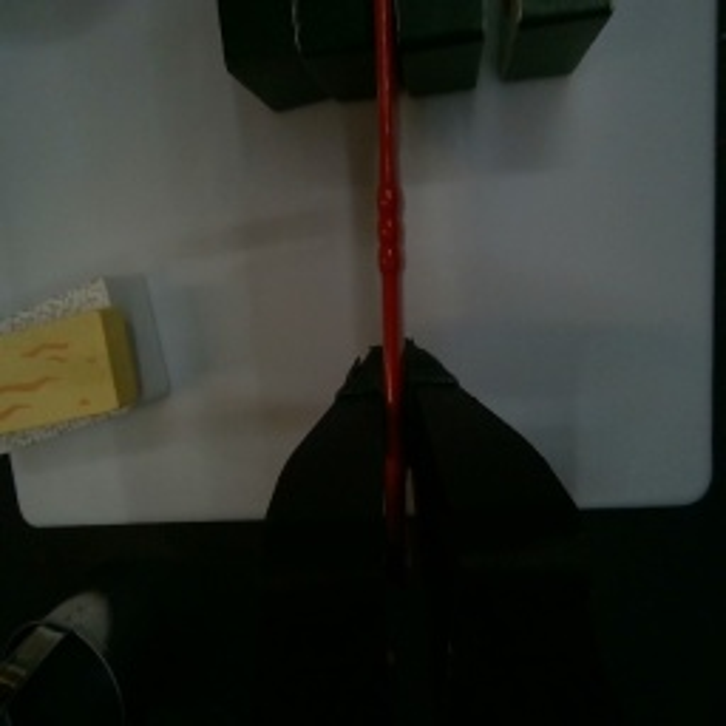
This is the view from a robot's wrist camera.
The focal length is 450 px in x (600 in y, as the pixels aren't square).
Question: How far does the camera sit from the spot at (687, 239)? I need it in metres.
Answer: 0.129 metres

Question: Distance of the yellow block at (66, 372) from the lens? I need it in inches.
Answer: 5.2 inches

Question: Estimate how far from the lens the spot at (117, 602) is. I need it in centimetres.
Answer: 16.5 centimetres

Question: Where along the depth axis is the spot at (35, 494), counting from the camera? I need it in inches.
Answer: 7.3 inches

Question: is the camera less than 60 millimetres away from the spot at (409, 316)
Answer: No

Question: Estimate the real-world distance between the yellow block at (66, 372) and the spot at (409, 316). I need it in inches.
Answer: 4.2 inches

